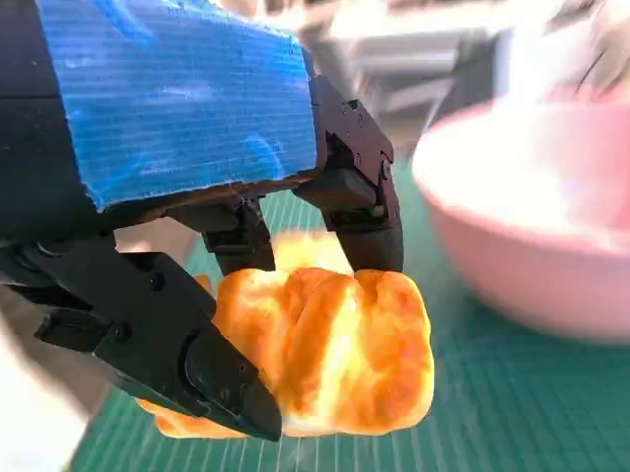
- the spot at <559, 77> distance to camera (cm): 141.6
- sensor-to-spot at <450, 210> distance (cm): 18.9
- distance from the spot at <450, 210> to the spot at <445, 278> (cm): 11.7
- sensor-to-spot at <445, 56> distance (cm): 120.8
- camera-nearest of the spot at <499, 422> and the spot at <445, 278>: spot at <499, 422>
